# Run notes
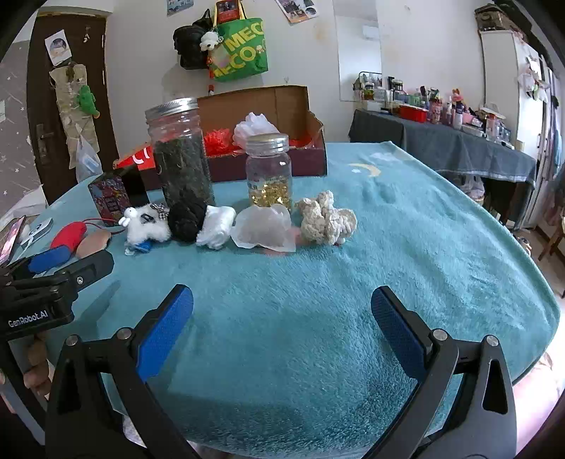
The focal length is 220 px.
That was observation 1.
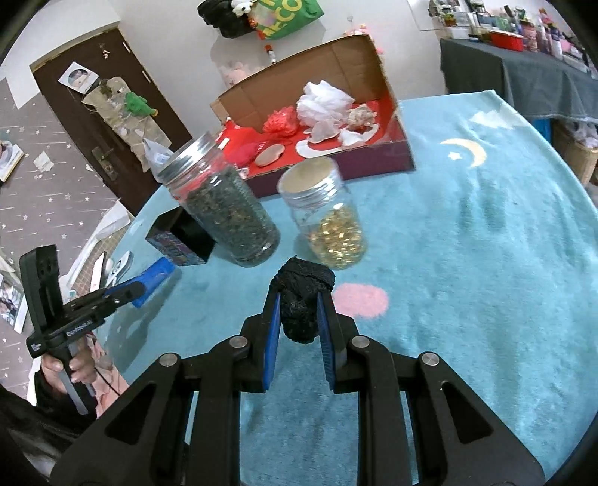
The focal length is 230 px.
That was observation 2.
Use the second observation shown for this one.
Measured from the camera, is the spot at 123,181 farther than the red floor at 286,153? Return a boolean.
True

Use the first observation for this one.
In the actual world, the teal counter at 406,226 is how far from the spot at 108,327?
Approx. 0.264 meters.

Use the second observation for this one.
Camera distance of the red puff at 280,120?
Approx. 0.372 meters.

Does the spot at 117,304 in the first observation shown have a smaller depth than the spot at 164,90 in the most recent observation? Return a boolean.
True

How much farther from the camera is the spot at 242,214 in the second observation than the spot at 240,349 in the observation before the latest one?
0.091 meters.

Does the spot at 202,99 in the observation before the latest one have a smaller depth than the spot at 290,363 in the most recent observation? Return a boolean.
False

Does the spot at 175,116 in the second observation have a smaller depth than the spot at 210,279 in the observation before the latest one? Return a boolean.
False

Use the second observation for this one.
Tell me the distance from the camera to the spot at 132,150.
Approx. 1.135 meters.

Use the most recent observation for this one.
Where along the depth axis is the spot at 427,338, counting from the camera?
Approx. 0.113 meters.

